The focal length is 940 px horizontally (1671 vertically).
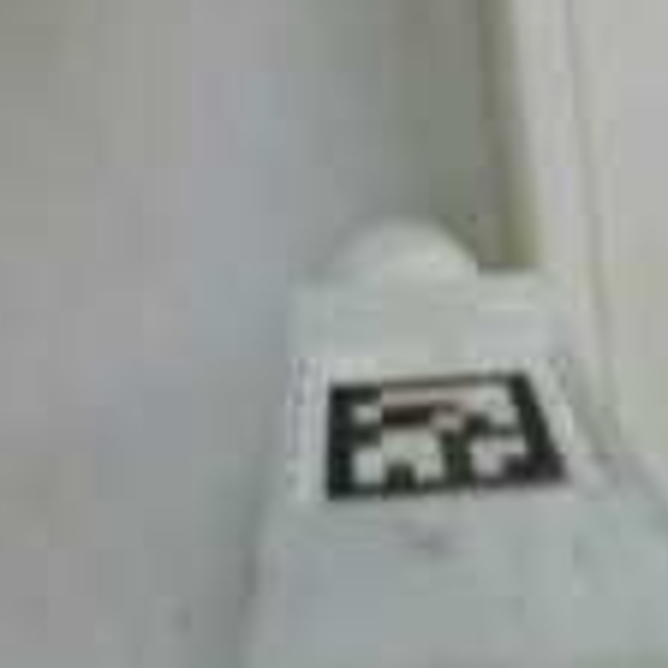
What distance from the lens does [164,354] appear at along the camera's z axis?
0.15 meters

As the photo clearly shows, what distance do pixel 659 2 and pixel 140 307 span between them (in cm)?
8.0

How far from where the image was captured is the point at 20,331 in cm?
14.8

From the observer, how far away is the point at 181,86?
5.65 inches

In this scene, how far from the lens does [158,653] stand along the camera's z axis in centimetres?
15.3

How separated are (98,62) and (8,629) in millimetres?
53

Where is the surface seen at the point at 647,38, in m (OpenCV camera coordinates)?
(0.039, -0.021, 0.115)

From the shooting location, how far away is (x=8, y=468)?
0.492 feet

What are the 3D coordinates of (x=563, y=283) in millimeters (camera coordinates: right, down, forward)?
(29, -4, 119)

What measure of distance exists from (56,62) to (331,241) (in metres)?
0.04

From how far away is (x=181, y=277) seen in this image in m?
0.15

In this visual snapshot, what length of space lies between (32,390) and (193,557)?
29 mm

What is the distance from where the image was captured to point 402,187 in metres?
0.14

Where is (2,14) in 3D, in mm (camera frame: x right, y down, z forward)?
(-48, -26, 142)

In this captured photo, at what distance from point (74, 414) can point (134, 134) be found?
0.03m

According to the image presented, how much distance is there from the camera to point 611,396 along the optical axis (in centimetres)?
12.1

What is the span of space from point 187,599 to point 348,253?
0.04m

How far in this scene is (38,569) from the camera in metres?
0.15
